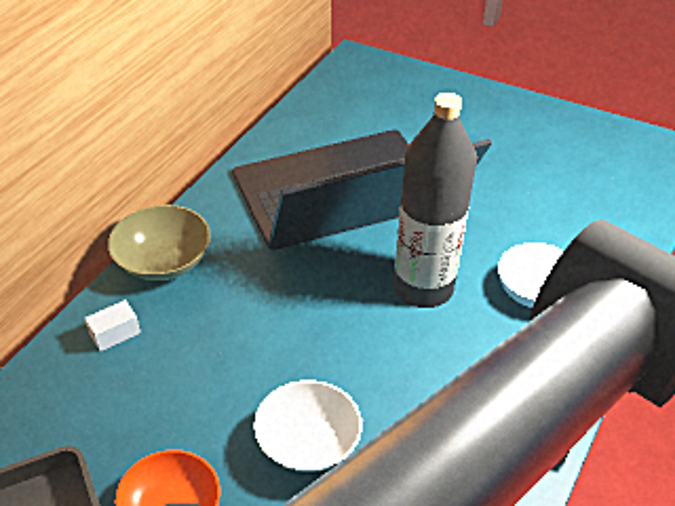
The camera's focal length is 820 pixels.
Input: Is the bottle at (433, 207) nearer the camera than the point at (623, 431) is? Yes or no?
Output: yes
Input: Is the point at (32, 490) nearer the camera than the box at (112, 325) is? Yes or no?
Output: yes
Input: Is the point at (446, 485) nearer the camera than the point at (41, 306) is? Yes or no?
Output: yes
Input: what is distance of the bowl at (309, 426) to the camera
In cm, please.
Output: around 101.1 centimetres
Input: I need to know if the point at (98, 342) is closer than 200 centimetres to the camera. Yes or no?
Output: yes
